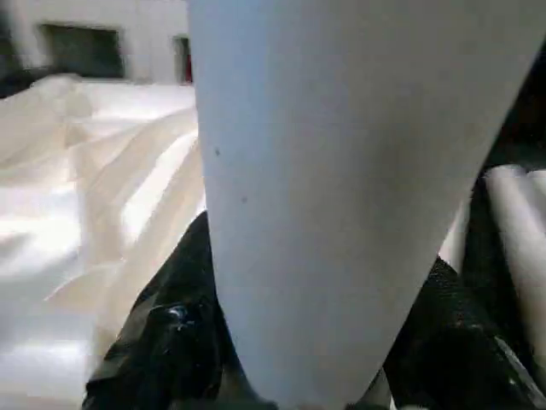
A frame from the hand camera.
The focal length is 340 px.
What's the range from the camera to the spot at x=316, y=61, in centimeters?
3.9 cm

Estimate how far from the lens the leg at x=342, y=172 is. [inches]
1.8 in

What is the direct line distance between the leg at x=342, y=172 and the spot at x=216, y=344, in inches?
1.9 in

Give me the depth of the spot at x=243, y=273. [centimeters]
6.0 cm

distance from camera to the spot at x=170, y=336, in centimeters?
6.1 cm

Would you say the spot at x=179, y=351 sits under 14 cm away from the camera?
Yes

